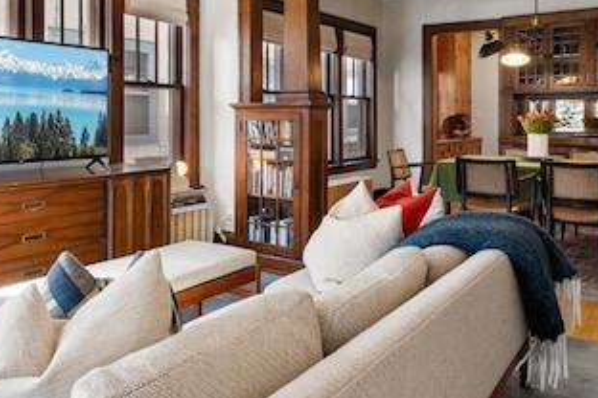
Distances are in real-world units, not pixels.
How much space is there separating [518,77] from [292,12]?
404 cm

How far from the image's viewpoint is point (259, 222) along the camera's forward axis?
4.98m

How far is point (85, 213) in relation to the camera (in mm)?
3532

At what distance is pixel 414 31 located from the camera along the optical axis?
7508mm

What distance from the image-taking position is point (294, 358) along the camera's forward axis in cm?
133

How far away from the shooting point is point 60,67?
3.59m

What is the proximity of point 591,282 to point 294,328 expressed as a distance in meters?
3.95

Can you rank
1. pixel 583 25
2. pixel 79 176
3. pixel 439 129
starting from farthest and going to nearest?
pixel 439 129 > pixel 583 25 > pixel 79 176

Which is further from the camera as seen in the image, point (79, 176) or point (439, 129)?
point (439, 129)

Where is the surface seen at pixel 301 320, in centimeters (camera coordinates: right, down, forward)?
(0, 27, 142)

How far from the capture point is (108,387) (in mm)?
959

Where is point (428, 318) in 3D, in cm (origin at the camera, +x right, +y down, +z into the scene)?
(33, 30, 164)

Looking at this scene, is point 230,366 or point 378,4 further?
point 378,4

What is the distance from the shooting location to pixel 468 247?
240cm

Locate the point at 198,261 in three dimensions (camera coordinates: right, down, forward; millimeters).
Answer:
(-514, 303, 3007)

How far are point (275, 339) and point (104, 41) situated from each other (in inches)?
137

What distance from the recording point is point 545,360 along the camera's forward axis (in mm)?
2666

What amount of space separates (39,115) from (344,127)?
166 inches

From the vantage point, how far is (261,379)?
122 centimetres

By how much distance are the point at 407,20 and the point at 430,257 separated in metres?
5.99

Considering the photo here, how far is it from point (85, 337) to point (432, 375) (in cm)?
91

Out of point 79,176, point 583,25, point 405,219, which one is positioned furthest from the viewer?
point 583,25

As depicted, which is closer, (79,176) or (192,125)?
(79,176)
